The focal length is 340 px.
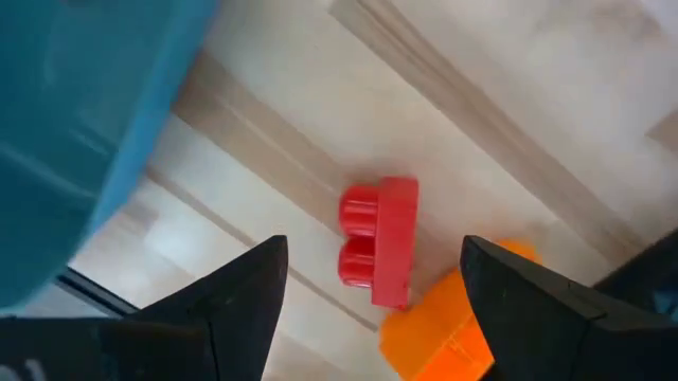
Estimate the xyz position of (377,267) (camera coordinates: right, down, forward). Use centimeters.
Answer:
(1.7, 3.8, 17.5)

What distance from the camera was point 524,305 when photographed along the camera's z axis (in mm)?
73

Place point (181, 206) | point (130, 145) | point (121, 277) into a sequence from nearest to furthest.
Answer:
point (130, 145)
point (181, 206)
point (121, 277)

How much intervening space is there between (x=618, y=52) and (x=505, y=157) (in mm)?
67

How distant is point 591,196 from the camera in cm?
18.5

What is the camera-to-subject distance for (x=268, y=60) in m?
0.17

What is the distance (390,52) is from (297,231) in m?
0.12

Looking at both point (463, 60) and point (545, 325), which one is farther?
point (463, 60)

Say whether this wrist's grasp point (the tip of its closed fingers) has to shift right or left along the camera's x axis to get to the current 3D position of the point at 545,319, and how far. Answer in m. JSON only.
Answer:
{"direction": "right", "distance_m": 0.029}

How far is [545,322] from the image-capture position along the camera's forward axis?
6.7 centimetres

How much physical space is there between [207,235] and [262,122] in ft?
0.28

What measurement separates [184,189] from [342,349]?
0.16 m

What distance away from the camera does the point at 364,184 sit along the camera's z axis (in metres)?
0.19

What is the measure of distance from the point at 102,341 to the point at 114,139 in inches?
7.62

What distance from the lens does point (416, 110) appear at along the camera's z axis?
176mm

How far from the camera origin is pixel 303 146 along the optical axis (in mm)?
188

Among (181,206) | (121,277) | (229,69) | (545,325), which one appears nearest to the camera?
(545,325)

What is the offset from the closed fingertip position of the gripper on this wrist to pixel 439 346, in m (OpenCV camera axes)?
(0.037, 0.059, 0.061)

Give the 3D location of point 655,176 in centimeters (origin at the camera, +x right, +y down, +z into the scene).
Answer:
(16.4, -0.9, 17.7)

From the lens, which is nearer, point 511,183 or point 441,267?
point 511,183

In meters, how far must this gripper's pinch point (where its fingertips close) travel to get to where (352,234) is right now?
0.07

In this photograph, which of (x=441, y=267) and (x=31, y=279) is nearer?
(x=31, y=279)

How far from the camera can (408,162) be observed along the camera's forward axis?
0.613ft

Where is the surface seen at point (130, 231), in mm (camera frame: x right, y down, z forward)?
(-138, 25, 220)

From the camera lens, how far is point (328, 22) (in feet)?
0.53

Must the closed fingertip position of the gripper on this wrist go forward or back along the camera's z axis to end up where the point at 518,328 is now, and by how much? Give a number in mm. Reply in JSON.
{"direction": "back", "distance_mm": 34}

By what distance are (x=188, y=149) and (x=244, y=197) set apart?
41 millimetres
